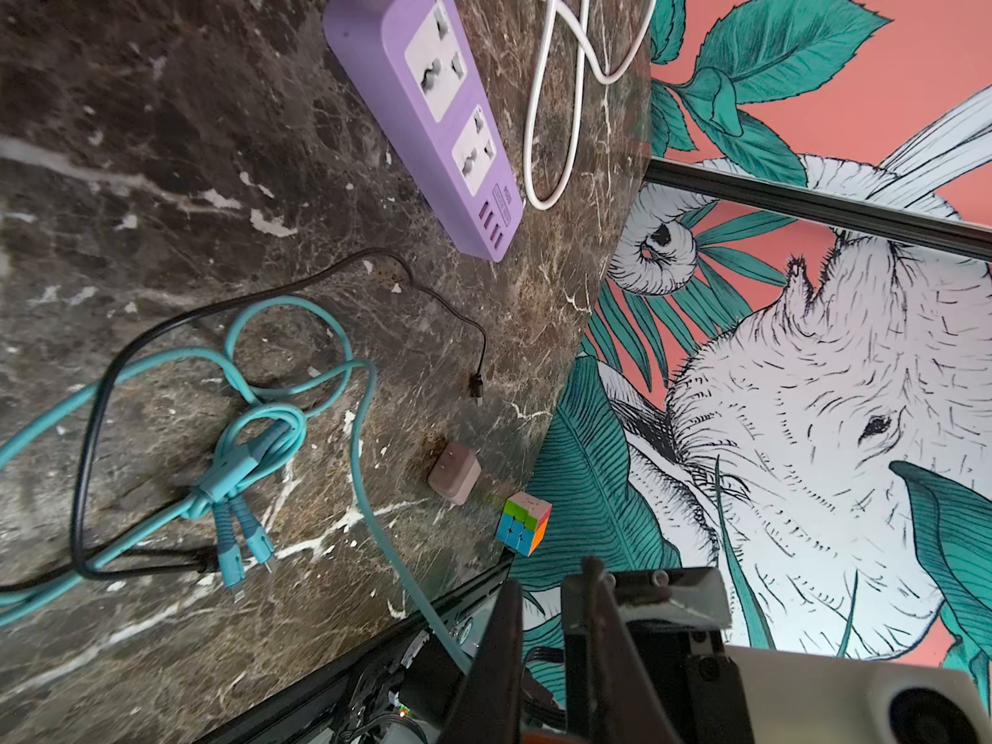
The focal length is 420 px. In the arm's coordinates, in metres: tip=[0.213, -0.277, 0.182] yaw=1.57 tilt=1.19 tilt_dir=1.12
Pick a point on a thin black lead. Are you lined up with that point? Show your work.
Thin black lead: at (88, 453)
Spot straight below the gripper: (91, 360)
Offset right in the picture ~ -0.020 m
Offset up in the picture ~ -0.011 m
Picture right, in the arm's axes = (cos(yaw), sin(yaw)) = (cos(1.57), sin(1.57)) = (0.001, 1.000)
Picture up, in the arm's axes = (-sin(yaw), cos(yaw)) = (-1.000, 0.001)
Move = offset right * picture right + offset up * picture up = -0.020 * (0.001, 1.000) + (-0.011) * (-1.000, 0.001) = (0.011, -0.020) m
Goal = tip + move = (0.213, -0.277) + (0.011, -0.020) = (0.224, -0.297) m
Length of the move = sqrt(0.011**2 + (-0.020)**2) = 0.023 m
Lined up (within 0.02 m)? 0.023 >= 0.02, so no
